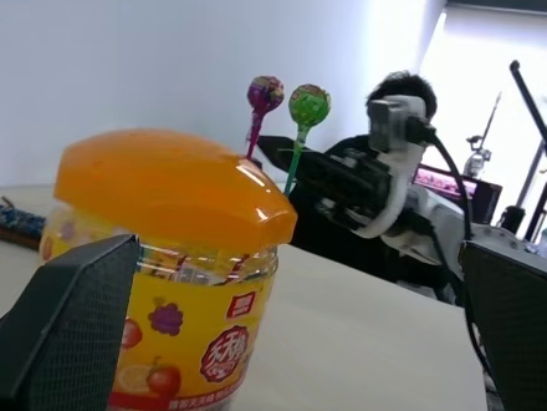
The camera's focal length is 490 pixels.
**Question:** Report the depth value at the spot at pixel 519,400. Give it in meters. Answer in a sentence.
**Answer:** The spot at pixel 519,400 has a depth from the camera of 0.077 meters.

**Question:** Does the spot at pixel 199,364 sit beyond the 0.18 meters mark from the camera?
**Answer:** Yep

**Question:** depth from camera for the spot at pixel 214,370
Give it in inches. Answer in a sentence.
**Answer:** From the viewpoint of this photo, the spot at pixel 214,370 is 10.0 inches away.

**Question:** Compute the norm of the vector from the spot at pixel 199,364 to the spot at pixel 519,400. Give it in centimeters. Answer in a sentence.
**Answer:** As the crow flies, the spot at pixel 199,364 to the spot at pixel 519,400 is 19.5 centimeters.

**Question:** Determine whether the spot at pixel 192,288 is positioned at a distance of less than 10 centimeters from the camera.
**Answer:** Nope

